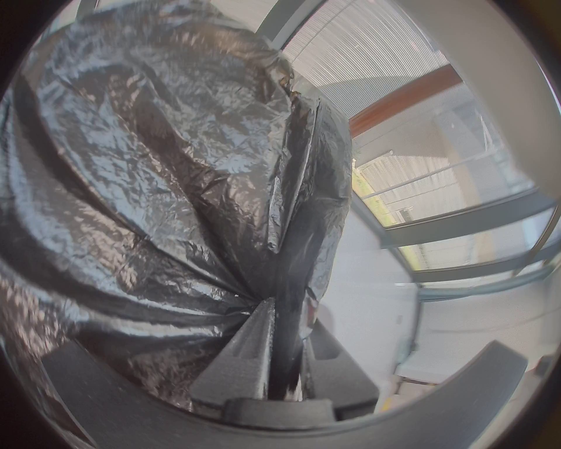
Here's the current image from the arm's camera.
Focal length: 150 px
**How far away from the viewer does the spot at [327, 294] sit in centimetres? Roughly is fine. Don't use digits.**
seventy-two centimetres

